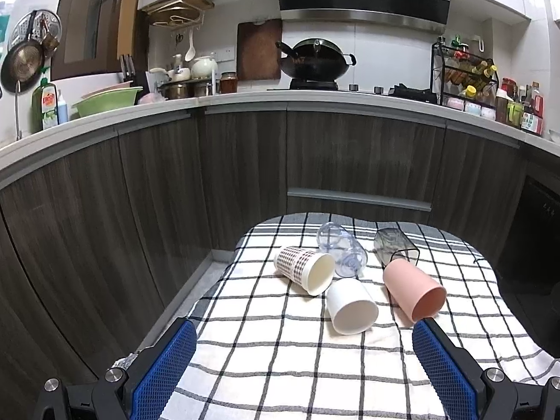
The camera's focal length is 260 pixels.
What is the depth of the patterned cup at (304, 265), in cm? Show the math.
Physical size ≈ 6.4 cm
Opposite edges: (293, 282), (315, 251)
Apparent size = √((315 − 293)² + (282 − 251)²) = 38 px
Distance from the camera = focal length × physical size ÷ apparent size = 260 × 6.4 ÷ 38 = 43.8 cm
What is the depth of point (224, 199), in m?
1.114
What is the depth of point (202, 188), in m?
1.089
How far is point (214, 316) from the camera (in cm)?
38.6
